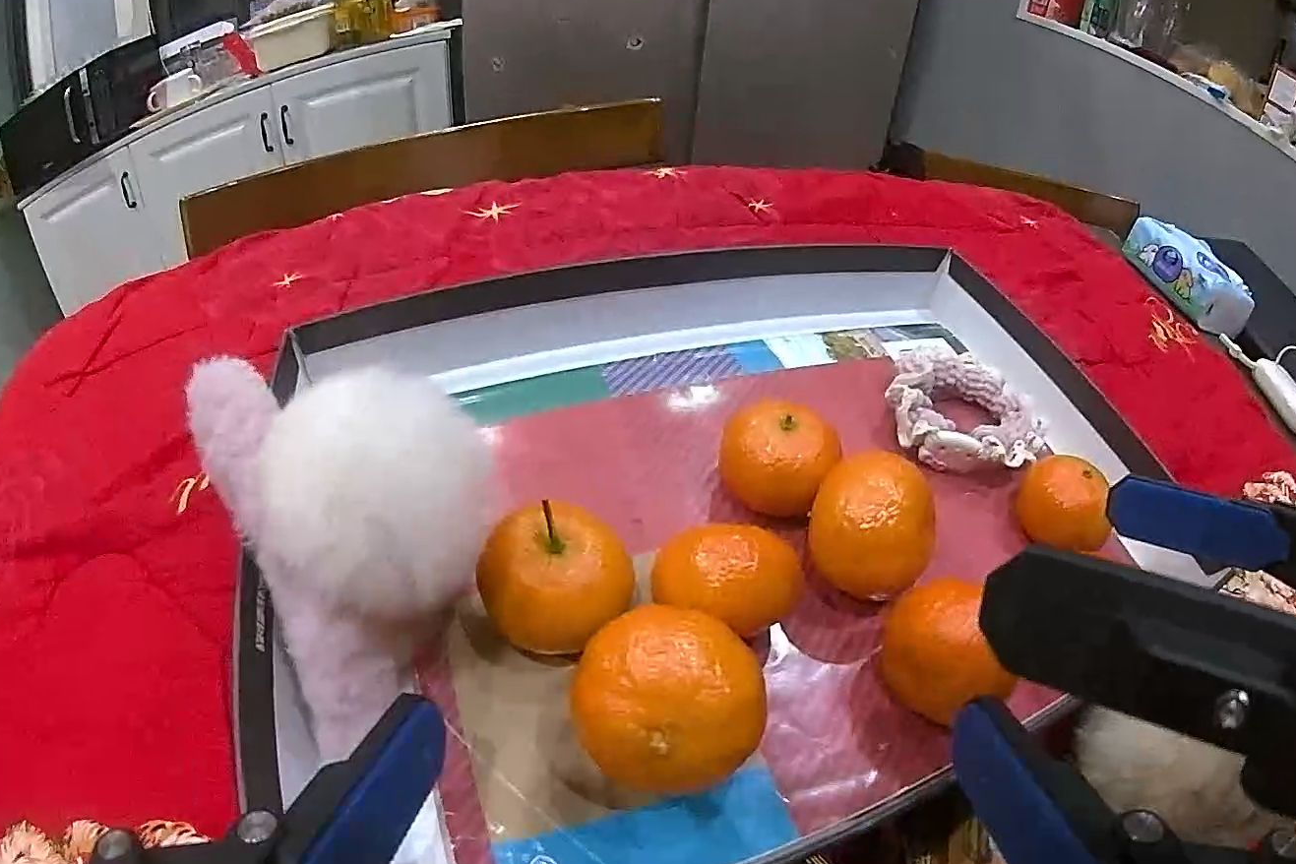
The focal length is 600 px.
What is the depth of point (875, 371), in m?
0.242
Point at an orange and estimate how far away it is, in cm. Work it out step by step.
Pixel: (667, 698)
Endpoints: (569, 700), (766, 700)
Size in pixels = 766 − 569 = 197 px
Actual size ≈ 4.2 cm
Depth = focal length × actual size ÷ size in pixels = 600 × 4.2 ÷ 197 = 12.8 cm
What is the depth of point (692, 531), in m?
0.149
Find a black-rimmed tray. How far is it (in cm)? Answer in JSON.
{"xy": [598, 289], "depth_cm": 22.5}
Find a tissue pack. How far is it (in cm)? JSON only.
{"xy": [1184, 275], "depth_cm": 41.0}
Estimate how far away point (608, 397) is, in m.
0.217
